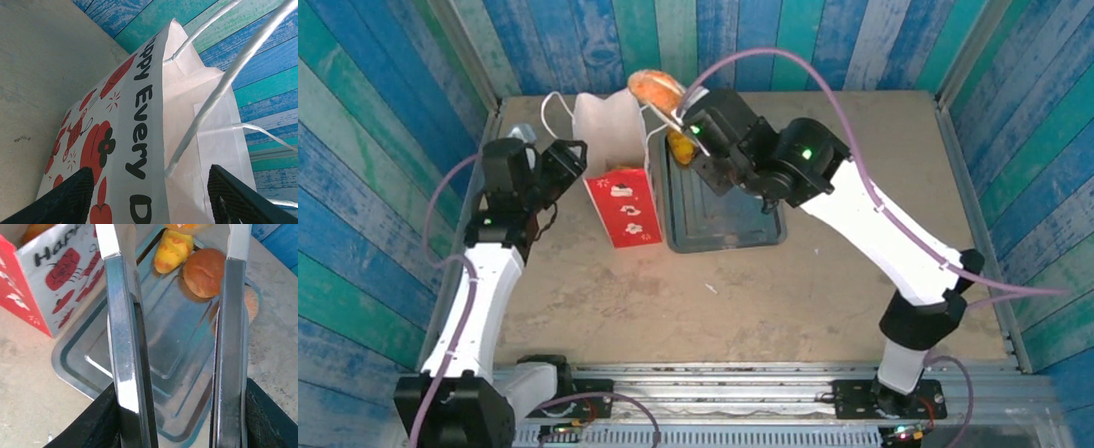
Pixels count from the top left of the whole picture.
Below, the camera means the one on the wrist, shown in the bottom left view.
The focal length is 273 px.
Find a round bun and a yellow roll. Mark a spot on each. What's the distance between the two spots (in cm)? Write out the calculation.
Round bun: pixel (204, 272), depth ≈ 48.8 cm
Yellow roll: pixel (171, 249), depth ≈ 49.0 cm
Difference across the image ≈ 7.2 cm
Depth difference = 49.0 − 48.8 = 0.2 cm
Distance = √(difference across the image² + depth difference²) = √(7.2² + 0.2²) = 7.2 cm
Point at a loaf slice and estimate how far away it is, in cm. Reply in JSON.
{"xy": [253, 304], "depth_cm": 49.5}
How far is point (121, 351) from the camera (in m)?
0.08
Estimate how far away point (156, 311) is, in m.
0.48
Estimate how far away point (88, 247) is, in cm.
28.6
